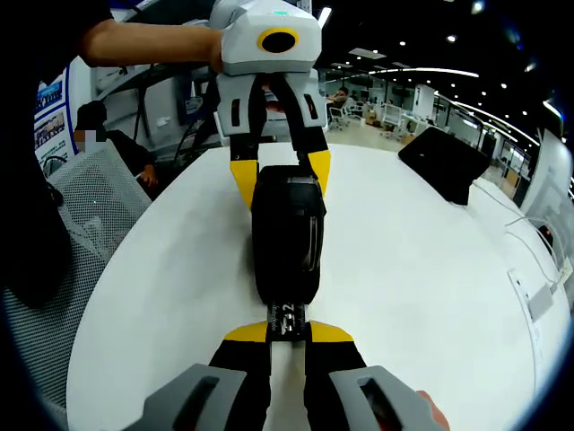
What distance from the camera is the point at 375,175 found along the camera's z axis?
328 millimetres

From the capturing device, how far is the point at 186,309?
0.135m

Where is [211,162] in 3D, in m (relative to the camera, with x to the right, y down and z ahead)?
(-0.179, -0.151, 0.390)

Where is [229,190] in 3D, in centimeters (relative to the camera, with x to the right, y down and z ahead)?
(-9.5, -5.9, 28.4)

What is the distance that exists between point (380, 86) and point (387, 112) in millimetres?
1351

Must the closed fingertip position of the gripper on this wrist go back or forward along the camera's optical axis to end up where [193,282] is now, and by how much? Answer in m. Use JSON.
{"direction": "forward", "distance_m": 0.032}

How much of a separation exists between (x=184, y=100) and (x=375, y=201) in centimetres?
259.0

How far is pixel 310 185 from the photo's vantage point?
0.372ft

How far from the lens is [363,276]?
163 millimetres

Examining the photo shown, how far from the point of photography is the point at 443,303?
13.1 centimetres

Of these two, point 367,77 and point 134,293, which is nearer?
point 134,293

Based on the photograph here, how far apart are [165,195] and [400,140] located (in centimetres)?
444.6

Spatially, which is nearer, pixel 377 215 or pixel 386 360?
pixel 386 360

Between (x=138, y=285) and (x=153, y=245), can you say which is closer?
(x=138, y=285)

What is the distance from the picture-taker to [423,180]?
13.04 inches

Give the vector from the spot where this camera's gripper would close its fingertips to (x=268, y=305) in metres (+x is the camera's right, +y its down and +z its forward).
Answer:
(-0.020, -0.003, 0.010)

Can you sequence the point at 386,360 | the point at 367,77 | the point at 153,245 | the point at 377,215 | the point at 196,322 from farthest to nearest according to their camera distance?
the point at 367,77
the point at 377,215
the point at 153,245
the point at 196,322
the point at 386,360

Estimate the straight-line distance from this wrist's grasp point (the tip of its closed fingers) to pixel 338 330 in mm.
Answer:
46

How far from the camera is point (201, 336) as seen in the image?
119mm

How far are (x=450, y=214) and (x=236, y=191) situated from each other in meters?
0.366

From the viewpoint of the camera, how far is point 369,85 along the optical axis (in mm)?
3884

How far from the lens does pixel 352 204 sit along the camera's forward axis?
0.250 m

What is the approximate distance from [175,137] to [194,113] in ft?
3.842

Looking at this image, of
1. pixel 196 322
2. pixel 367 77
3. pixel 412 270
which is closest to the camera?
pixel 196 322

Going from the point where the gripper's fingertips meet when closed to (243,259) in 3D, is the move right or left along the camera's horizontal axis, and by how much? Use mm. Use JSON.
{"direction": "left", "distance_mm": 49}

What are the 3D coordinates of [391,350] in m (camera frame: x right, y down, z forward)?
(0.078, 0.093, 0.108)

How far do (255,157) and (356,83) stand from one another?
19.260ft
